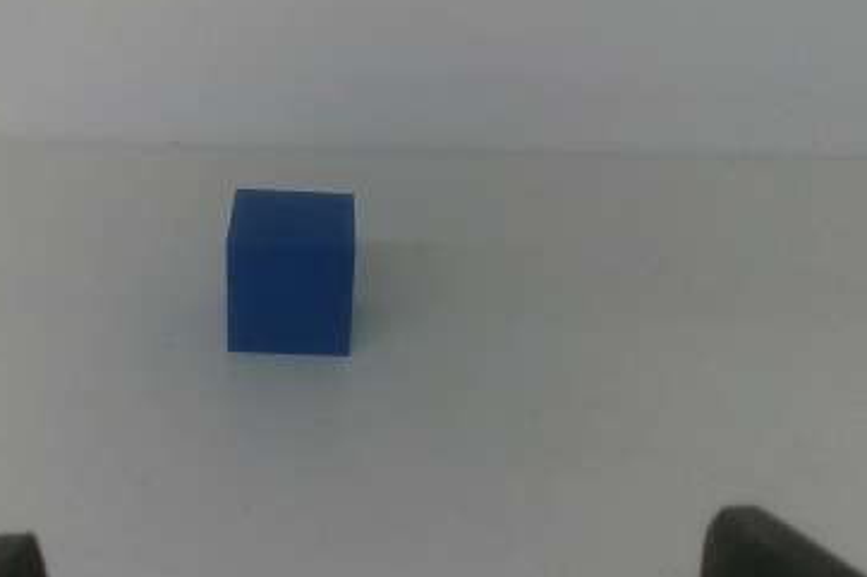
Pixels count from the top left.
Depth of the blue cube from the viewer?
about 0.409m
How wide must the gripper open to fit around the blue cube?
about 0.048m
